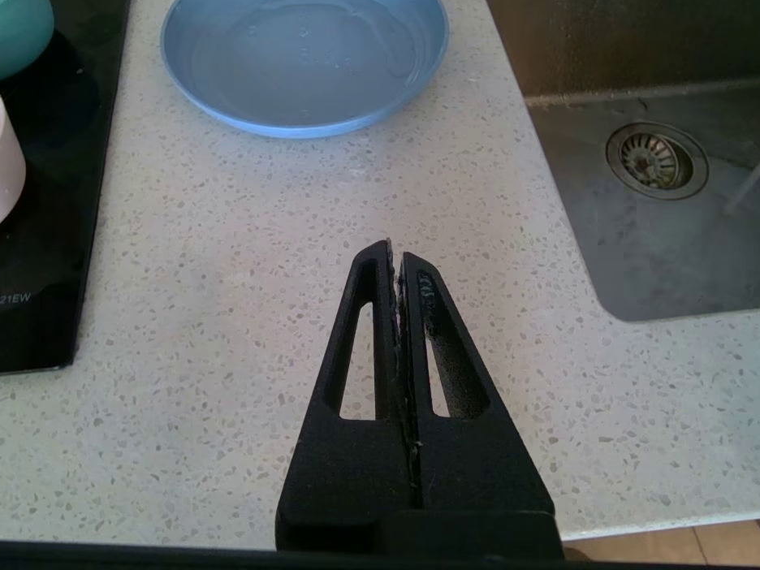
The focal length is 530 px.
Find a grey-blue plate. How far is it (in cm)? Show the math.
Pixel: (300, 59)
Endpoints: (165, 61), (440, 61)
Size in pixels = 440 - 165 = 275 px
Real size: about 18.9 cm
Depth = focal length * real size / size in pixels = 530 * 18.9 / 275 = 36.4 cm
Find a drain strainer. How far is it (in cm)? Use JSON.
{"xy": [657, 158], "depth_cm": 63.2}
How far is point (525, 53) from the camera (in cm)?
61.7
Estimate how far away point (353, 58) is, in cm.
39.5
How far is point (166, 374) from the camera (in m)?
0.284
